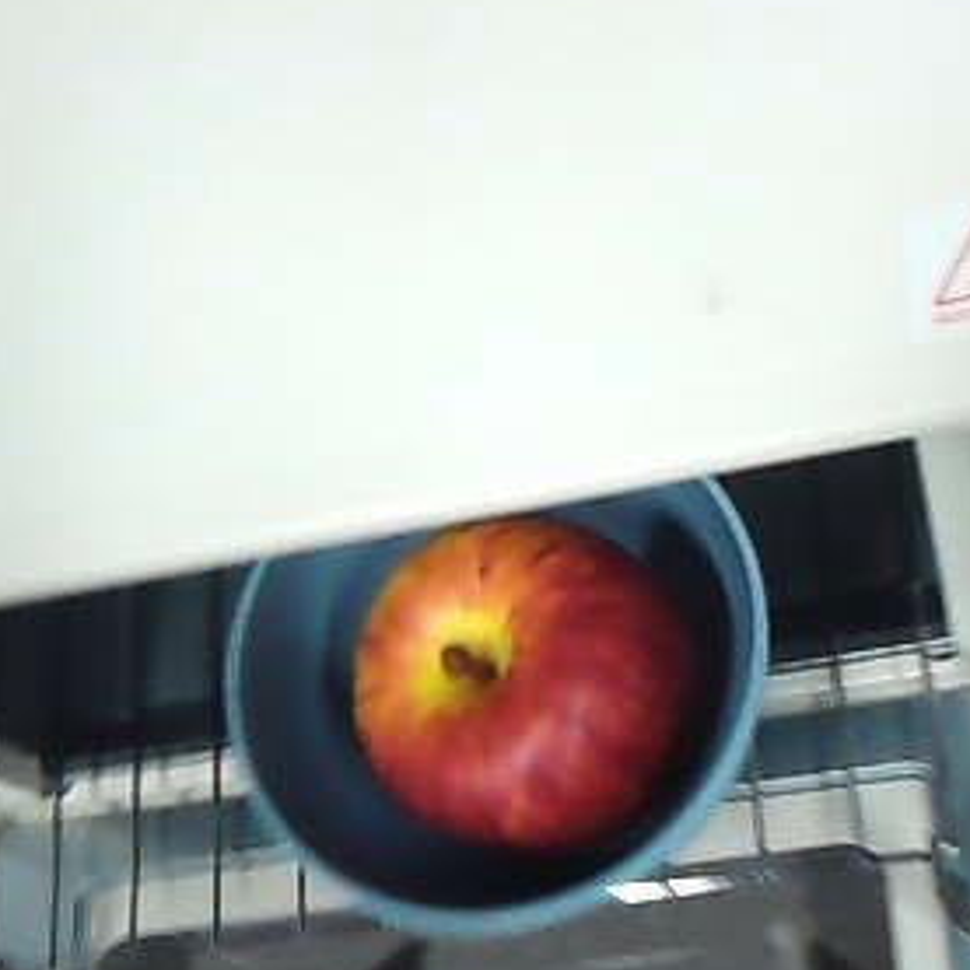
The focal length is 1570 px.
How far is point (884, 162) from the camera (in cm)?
26.8
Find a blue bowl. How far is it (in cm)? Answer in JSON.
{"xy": [302, 607], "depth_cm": 33.9}
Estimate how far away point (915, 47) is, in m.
0.272
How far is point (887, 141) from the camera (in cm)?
26.8
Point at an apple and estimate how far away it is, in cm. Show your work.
Position in the image: (520, 660)
Opposite edges: (355, 681), (695, 681)
Size in pixels = 695 − 355 = 340 px
Real size ≈ 7.3 cm
Distance = focal length × real size / size in pixels = 1570 × 7.3 / 340 = 33.7 cm
